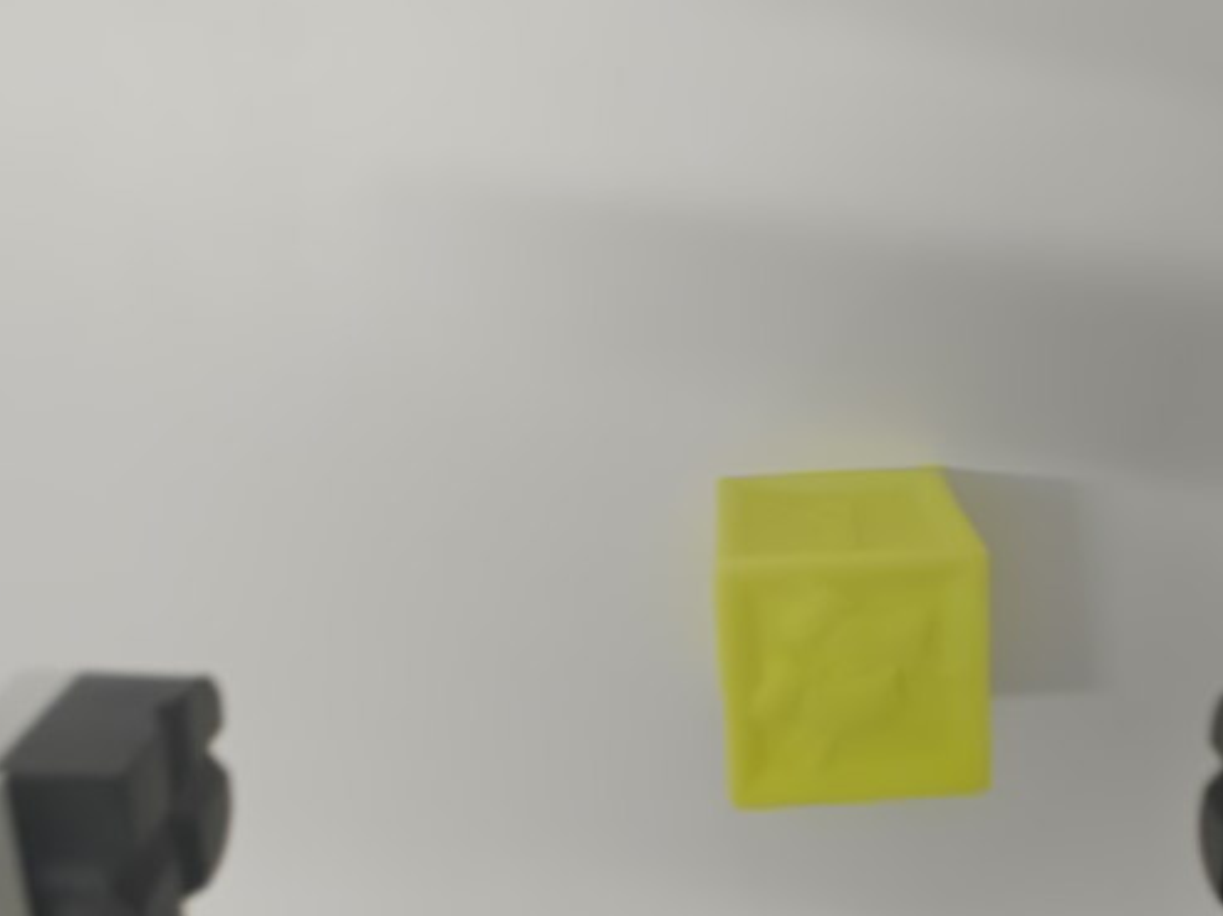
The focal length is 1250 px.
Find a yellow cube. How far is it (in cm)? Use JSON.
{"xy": [852, 570], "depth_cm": 24.5}
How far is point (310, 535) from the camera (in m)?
0.296
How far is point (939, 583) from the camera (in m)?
0.246
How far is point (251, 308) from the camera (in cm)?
28.3
